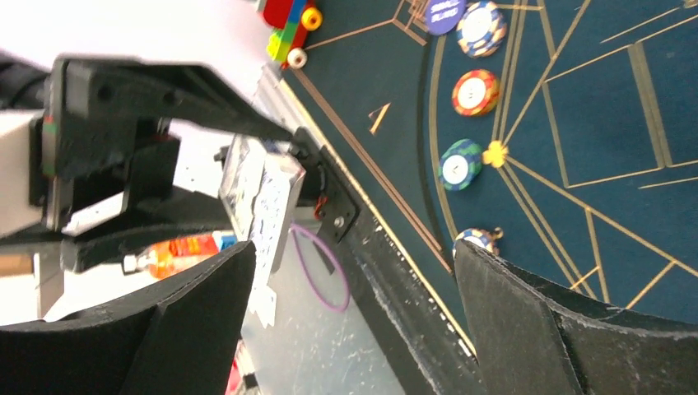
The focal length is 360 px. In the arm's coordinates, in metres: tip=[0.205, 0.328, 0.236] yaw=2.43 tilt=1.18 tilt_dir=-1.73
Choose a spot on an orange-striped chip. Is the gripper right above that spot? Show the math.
Orange-striped chip: pixel (476, 90)
Where the gripper would land: (564, 252)
Error right in the picture: about -0.057 m
Error up in the picture: about 0.144 m
Picture right, in the arm's axes = (cos(yaw), sin(yaw)) = (cos(2.43), sin(2.43)) = (-0.757, 0.653)
Picture up, in the arm's axes = (-sin(yaw), cos(yaw)) = (-0.653, -0.757)
Move = error right * picture right + error up * picture up = -0.057 * (-0.757, 0.653) + 0.144 * (-0.653, -0.757) = (-0.051, -0.146) m
Target = tip + move = (0.205, 0.328) + (-0.051, -0.146) = (0.154, 0.182) m
Length of the move = sqrt((-0.051)^2 + (-0.146)^2) = 0.155 m
Lined up (within 0.02 m)? 0.155 >= 0.02, so no
